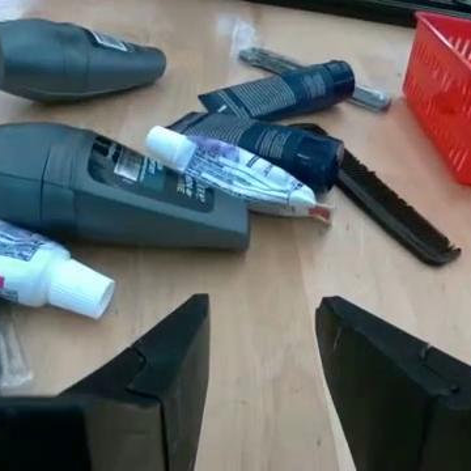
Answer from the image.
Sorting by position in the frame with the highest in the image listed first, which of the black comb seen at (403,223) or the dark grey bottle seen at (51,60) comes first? The dark grey bottle
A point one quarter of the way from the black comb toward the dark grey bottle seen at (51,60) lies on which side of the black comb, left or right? Left
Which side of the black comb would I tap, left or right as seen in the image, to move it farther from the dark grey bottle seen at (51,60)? Left
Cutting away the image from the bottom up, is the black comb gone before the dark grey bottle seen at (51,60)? Yes
